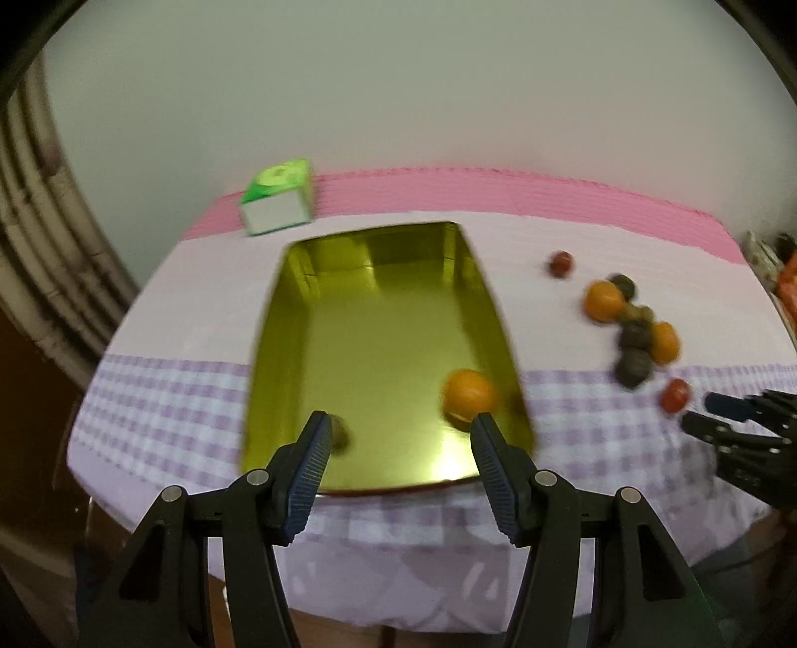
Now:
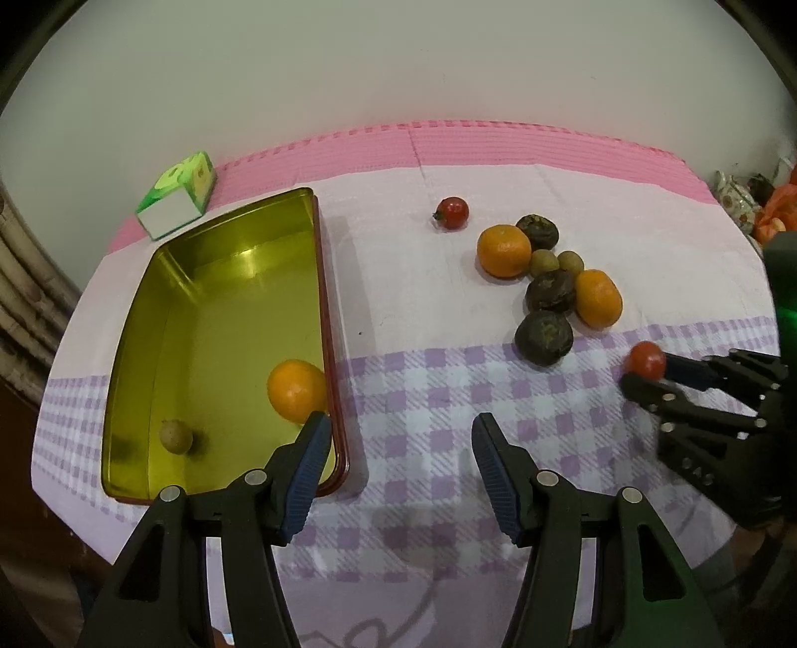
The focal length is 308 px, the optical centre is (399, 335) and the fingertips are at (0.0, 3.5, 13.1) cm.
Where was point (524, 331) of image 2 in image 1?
[622, 362]
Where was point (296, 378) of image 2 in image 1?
[474, 384]
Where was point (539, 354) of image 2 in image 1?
[630, 380]
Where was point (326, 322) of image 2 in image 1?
[498, 339]
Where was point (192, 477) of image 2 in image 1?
[334, 471]
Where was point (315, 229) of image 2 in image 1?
[458, 260]
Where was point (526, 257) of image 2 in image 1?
[619, 308]
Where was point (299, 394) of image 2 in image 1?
[478, 397]
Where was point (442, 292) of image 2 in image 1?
[559, 328]
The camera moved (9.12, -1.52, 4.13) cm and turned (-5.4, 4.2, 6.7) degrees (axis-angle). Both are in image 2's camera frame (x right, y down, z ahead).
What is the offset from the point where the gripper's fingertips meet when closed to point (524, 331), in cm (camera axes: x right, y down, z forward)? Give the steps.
Match in image 1: (622, 362)
Lens distortion: too large to triangulate
Depth by eye ≈ 17.5 cm
Right of the camera ≈ 7.6 cm
Down from the camera ≈ -0.3 cm
Offset = (right, down, depth) − fingertips = (7.6, -0.3, 17.5) − (0.0, 3.5, 13.1) = (7.6, -3.8, 4.4) cm
Would the fingertips close on that exact spot? no
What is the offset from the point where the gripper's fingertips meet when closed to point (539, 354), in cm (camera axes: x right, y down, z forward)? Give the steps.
Match in image 1: (630, 380)
Lens distortion: too large to triangulate
Depth by eye ≈ 16.9 cm
Right of the camera ≈ 8.3 cm
Down from the camera ≈ 1.2 cm
Offset = (right, down, depth) − fingertips = (8.3, 1.2, 16.9) − (0.0, 3.5, 13.1) = (8.3, -2.3, 3.8) cm
Would the fingertips close on that exact spot? no
